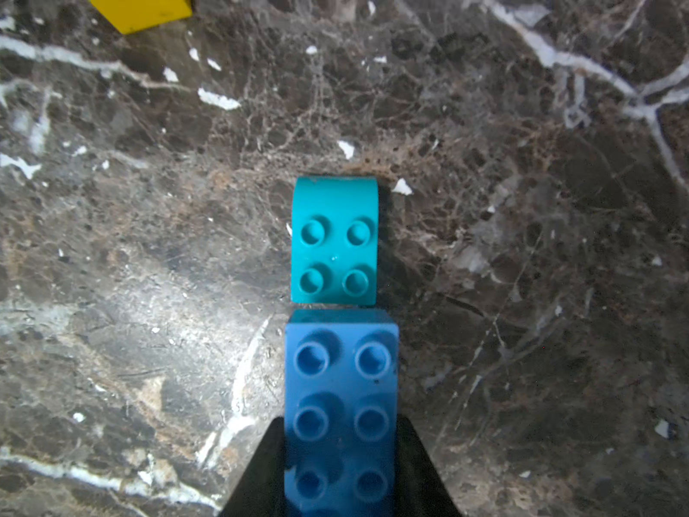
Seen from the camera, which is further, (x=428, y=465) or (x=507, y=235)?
(x=507, y=235)

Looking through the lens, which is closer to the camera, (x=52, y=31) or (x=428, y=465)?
(x=428, y=465)

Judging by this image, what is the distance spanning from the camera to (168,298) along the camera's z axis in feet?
0.41

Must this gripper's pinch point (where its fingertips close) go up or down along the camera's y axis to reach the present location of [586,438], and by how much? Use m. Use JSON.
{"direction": "down", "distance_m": 0.021}

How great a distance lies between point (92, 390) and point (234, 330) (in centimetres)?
7.0

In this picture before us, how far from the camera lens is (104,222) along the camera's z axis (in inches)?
4.88

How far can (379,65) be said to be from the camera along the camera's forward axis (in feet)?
0.41

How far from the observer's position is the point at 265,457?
0.237 ft

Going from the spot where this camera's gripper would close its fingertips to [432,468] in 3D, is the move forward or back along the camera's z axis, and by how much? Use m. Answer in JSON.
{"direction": "back", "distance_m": 0.023}

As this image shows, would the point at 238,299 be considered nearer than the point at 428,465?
No

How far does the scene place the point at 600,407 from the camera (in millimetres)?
129

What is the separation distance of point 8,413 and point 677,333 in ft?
0.98

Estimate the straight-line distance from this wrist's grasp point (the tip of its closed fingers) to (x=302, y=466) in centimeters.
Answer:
2.0

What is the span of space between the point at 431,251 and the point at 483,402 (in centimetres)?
6.6

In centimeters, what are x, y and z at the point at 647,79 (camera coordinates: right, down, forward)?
(12.5, -6.9, 12.6)

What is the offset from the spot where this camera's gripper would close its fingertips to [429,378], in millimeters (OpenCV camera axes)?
(40, -4, 34)

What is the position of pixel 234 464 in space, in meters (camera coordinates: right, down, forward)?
(-0.050, 0.087, 0.127)

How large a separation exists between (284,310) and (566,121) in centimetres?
14.1

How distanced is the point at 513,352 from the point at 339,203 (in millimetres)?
97

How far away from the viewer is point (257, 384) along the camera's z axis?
4.99 inches

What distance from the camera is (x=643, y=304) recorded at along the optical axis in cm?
12.9

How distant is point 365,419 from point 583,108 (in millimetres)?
145

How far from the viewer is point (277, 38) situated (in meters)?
0.12

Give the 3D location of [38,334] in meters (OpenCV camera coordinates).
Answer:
(-0.138, 0.032, 0.125)

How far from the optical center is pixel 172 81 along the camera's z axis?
0.404ft
